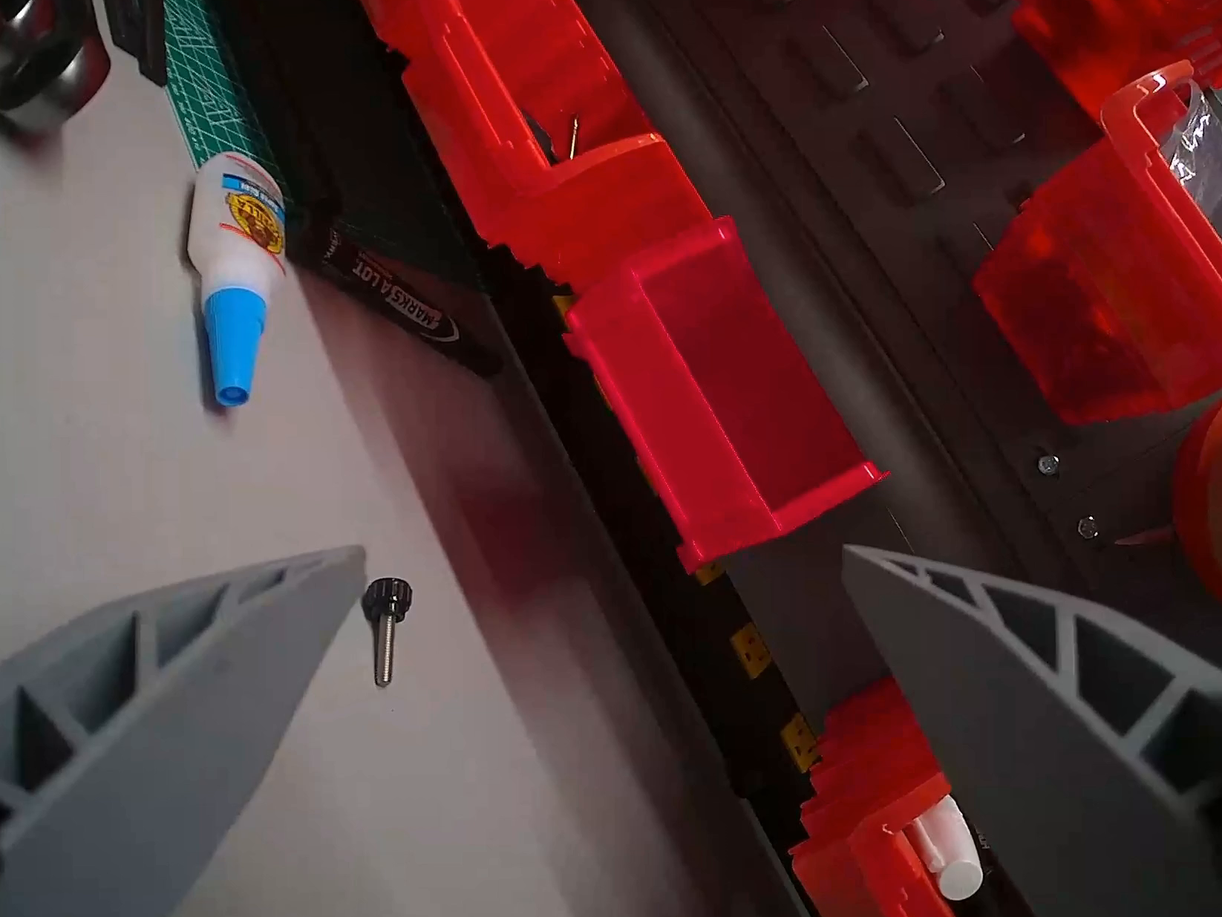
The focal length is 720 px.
Q: Which direction on screen, down or up, brings the small screw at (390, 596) to the super glue bottle?
A: up
Q: Is the super glue bottle narrow enough for fingers limited to a 0.06 m opening? (yes/no)
A: yes
Q: which way should the small screw move sideways to be horizontally centered in the image? one word please.
A: right
